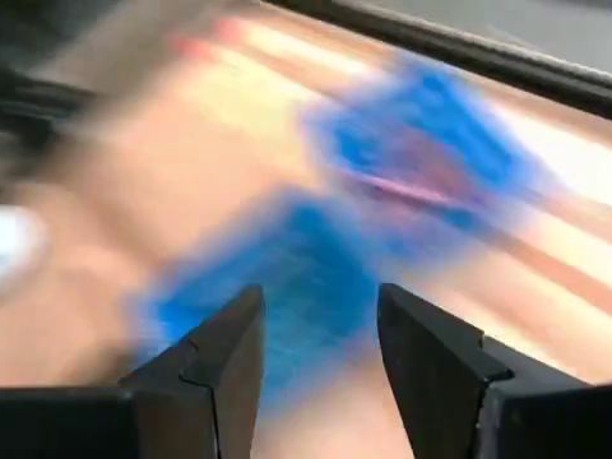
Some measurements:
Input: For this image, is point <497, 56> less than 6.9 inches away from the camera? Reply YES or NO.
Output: NO.
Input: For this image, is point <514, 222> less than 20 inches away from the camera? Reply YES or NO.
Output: YES.
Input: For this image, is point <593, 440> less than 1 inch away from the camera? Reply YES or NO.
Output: NO.
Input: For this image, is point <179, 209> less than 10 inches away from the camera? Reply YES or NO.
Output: NO.
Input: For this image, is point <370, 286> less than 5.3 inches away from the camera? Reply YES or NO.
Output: NO.
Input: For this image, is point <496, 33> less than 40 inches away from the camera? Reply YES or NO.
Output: YES.
